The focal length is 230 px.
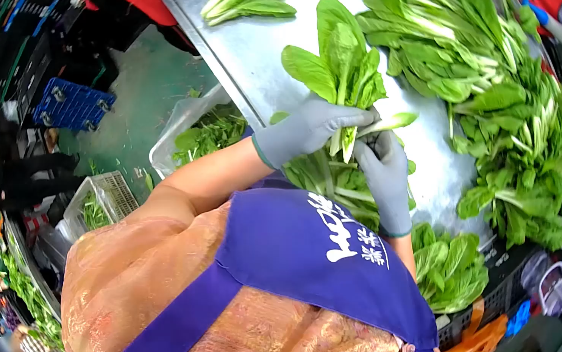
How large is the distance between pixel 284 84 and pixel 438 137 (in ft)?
1.192

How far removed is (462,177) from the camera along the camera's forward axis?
442mm

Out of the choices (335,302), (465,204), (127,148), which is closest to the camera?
(335,302)

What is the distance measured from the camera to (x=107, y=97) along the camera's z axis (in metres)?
1.318

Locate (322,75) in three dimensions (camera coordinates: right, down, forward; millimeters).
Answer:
(51, -123, 264)

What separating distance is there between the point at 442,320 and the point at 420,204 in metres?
0.293

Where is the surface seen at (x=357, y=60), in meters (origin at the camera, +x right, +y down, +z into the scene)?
(0.097, -0.148, 0.260)

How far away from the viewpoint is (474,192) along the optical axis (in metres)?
0.426

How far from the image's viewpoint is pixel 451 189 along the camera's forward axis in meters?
0.451

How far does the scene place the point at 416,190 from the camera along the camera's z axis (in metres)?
0.462

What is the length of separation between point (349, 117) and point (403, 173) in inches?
4.37

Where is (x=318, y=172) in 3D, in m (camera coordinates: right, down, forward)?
(0.071, -0.007, 0.440)

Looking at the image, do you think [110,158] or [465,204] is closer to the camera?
[465,204]

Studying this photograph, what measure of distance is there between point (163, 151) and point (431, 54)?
110.9cm

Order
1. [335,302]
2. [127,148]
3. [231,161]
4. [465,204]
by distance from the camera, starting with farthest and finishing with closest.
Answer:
[127,148] > [465,204] > [231,161] > [335,302]

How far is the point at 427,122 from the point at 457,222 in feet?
0.860

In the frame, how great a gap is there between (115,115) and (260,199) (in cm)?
174.3

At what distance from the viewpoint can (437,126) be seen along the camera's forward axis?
439mm

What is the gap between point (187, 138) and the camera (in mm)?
1070

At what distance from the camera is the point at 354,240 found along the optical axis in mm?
248

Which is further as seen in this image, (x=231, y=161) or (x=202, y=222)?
(x=231, y=161)

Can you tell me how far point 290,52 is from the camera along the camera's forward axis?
0.836 ft
